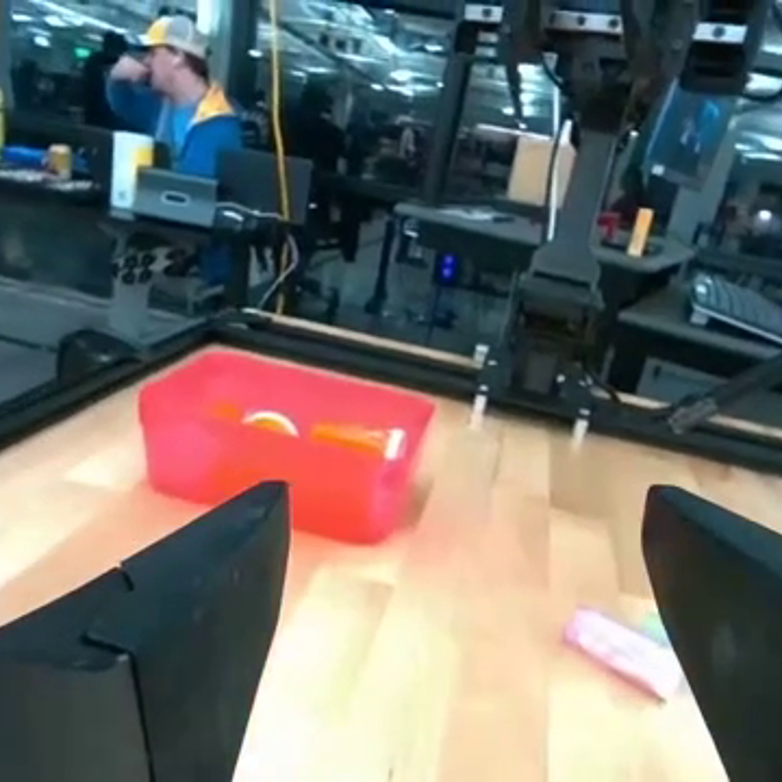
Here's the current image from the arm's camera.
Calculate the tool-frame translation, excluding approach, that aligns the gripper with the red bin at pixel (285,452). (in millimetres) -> left by 84 millimetres and down by 123 millimetres
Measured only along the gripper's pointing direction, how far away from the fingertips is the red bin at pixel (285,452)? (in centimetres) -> 29.7 centimetres
